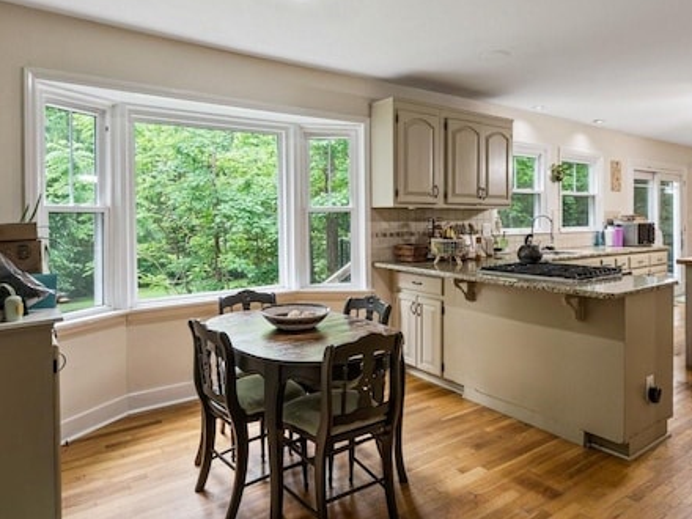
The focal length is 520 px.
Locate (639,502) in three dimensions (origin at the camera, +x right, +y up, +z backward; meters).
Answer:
(1.31, -1.09, -2.25)

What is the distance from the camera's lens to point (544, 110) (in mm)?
5381

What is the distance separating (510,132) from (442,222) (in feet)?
3.49

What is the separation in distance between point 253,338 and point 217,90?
6.37ft

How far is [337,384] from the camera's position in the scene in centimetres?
235

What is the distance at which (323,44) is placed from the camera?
11.2ft

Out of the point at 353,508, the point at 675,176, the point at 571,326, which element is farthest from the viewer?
the point at 675,176

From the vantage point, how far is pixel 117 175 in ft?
11.3

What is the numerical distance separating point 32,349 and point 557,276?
8.52 feet

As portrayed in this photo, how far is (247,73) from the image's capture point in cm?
365

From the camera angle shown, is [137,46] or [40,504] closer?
[40,504]

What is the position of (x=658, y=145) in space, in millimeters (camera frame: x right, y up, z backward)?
(4546, 1659, -7228)

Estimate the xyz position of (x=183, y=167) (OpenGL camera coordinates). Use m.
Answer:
(-1.16, 0.66, -3.76)

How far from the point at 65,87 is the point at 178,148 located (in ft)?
2.70

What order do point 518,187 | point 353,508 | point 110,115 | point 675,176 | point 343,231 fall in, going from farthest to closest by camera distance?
point 675,176 > point 518,187 > point 343,231 > point 110,115 > point 353,508

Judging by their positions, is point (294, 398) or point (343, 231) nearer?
point (294, 398)

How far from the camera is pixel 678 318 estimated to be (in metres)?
6.20

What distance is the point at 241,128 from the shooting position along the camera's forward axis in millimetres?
3964

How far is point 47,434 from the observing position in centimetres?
183

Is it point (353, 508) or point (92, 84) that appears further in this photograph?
point (92, 84)

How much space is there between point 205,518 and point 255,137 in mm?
2724

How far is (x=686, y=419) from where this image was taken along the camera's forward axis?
3.16m

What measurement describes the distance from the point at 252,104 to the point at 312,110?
0.49 metres
